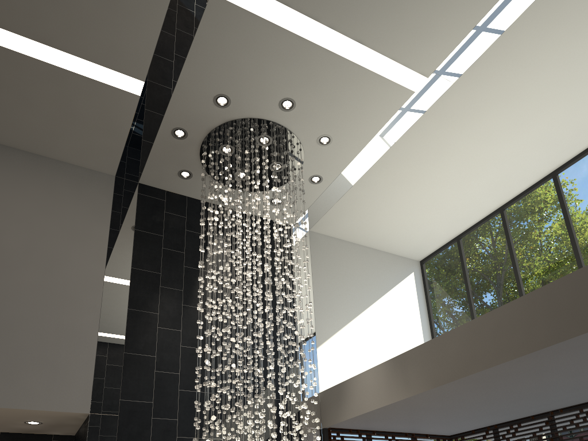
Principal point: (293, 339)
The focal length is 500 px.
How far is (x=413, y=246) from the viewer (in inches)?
329

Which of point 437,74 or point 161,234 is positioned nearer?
point 437,74

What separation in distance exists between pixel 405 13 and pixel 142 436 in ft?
16.4

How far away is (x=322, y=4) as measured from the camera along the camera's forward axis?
446 cm

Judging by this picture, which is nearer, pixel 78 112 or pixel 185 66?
pixel 185 66

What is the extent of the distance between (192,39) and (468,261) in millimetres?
5159

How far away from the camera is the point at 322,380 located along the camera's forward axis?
22.8 feet

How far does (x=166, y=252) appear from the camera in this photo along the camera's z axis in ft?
21.1

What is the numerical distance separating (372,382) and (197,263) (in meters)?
2.79

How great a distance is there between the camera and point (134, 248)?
622 cm

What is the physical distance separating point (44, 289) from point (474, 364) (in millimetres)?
4613

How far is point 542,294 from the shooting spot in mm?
4027

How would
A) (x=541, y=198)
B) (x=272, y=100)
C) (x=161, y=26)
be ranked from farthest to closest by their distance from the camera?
(x=541, y=198), (x=272, y=100), (x=161, y=26)

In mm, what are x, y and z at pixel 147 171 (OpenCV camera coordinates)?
(-1888, -2164, 6397)

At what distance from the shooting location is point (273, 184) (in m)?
6.26

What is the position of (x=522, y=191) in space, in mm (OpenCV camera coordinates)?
(3286, -2125, 7111)

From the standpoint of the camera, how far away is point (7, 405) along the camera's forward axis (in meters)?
4.96

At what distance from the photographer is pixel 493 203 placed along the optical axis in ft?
24.1

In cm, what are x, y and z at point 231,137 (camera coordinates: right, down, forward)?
(-75, -240, 589)

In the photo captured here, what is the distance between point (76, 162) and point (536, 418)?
6.67 metres

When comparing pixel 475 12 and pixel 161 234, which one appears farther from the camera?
pixel 161 234

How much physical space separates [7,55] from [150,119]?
1.43 m

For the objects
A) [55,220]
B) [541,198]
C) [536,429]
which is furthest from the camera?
[541,198]
